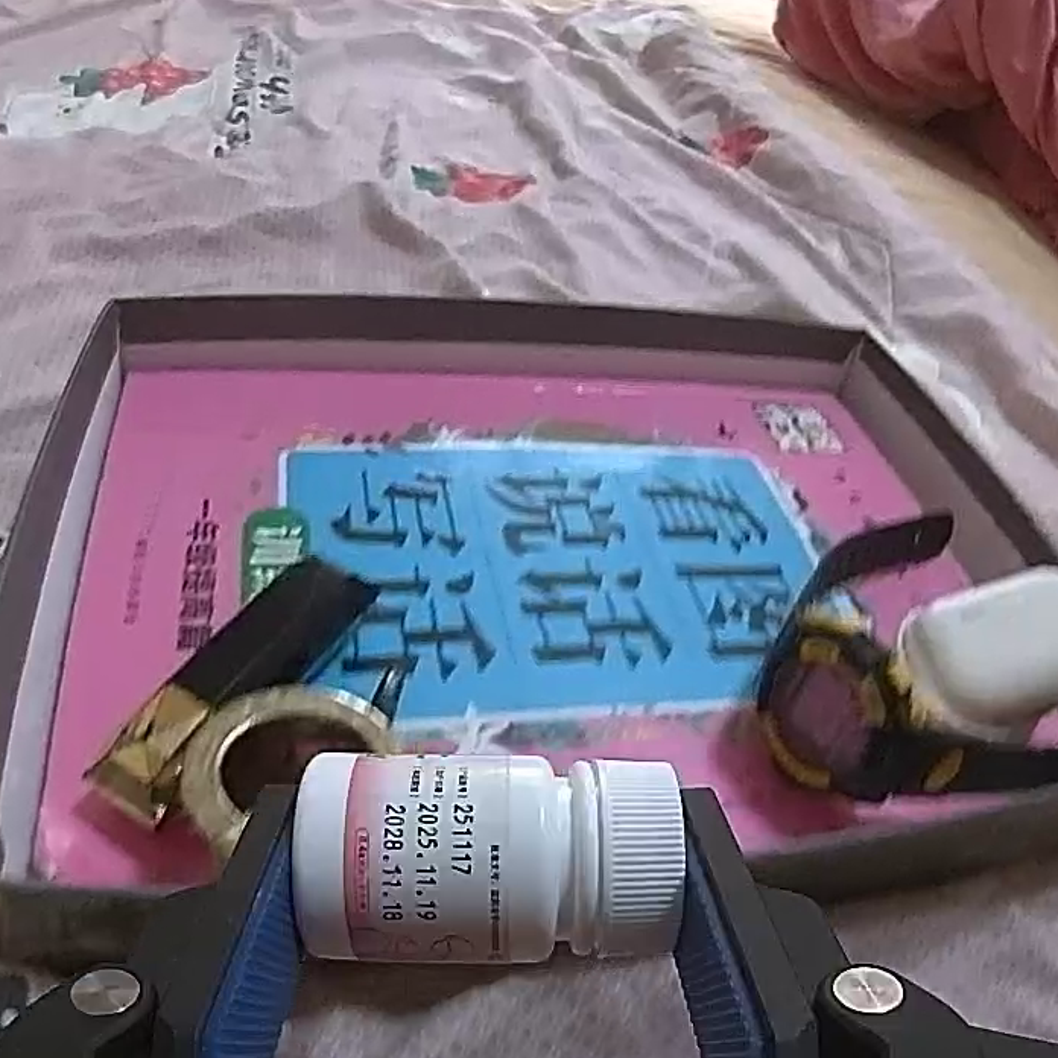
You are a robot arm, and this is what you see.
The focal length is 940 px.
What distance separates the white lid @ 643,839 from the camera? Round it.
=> 10 centimeters.
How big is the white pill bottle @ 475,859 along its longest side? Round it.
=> 4 centimeters.
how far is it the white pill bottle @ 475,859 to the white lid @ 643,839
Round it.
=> 2 centimeters.
